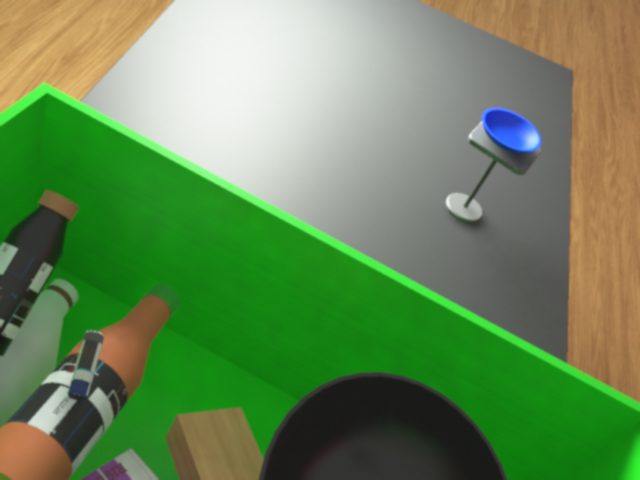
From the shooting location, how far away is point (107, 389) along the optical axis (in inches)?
22.97

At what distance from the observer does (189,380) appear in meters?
0.779

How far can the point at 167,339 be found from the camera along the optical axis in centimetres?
80.3

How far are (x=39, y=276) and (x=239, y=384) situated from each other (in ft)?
0.839

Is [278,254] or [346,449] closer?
[346,449]

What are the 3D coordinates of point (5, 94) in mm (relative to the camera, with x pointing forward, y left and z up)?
(2286, 932, 431)

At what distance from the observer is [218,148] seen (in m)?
1.037

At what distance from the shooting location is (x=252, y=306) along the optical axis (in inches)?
29.25

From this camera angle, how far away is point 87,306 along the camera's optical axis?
2.622ft

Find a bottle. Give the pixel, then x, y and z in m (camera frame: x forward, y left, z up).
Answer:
(30, 261), at (0.612, 0.230, -0.017)

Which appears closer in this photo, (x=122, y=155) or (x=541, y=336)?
(x=122, y=155)

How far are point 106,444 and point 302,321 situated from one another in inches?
8.32

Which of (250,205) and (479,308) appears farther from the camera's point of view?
(479,308)

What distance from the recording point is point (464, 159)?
1206 mm

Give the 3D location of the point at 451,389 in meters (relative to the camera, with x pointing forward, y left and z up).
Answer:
(0.711, -0.121, -0.138)

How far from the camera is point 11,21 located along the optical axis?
8.282 ft

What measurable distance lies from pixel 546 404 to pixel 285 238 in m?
0.272

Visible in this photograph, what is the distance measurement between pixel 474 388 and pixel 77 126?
42.6 cm
